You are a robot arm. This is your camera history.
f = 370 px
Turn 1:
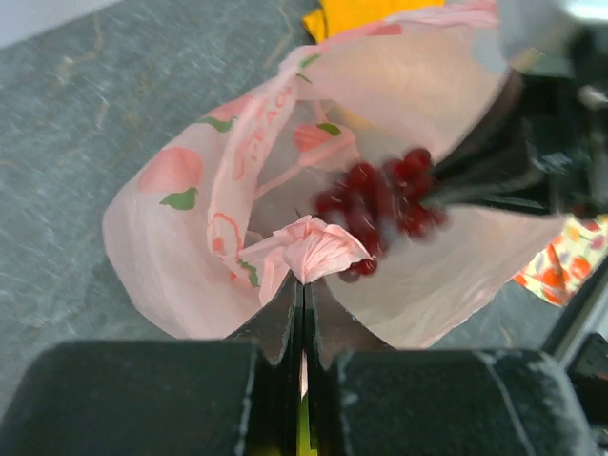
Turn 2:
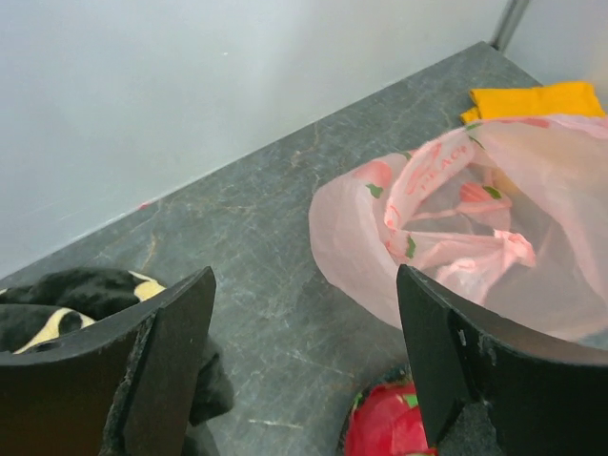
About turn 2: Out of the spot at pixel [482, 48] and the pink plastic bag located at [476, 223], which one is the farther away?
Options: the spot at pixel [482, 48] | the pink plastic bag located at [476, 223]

the spot at pixel [482, 48]

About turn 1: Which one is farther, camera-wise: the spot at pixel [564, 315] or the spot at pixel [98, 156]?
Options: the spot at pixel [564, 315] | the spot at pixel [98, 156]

the spot at pixel [564, 315]

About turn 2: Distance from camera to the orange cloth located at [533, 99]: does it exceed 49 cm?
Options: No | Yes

Yes

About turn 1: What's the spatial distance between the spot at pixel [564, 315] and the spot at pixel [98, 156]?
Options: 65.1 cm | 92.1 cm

65.1 cm

